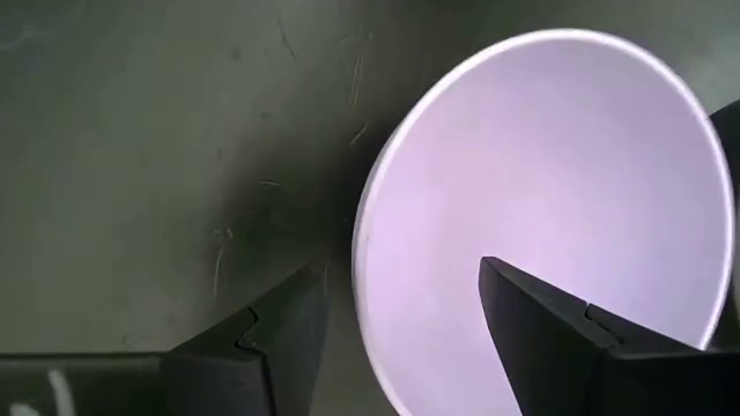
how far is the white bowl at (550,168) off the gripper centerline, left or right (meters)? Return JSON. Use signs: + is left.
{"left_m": -0.076}
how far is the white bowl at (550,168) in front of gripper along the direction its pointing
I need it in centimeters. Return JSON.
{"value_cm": 8.2}
